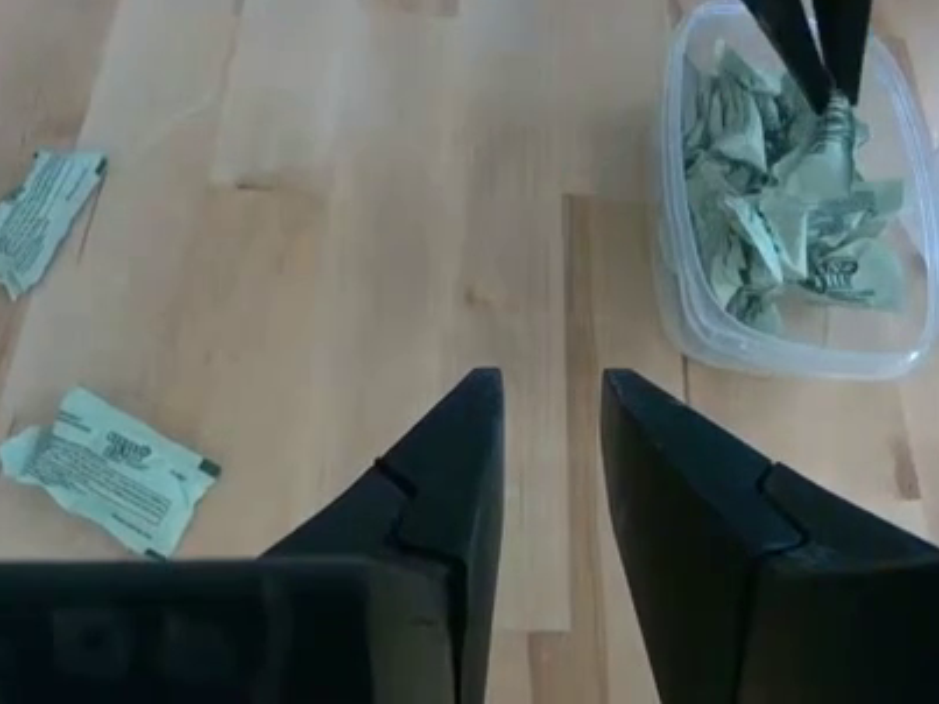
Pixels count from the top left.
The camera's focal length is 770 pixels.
What's the span of the pale Stevia packet at 124,479 along its longest direction (centimetres)?
=> 5.1
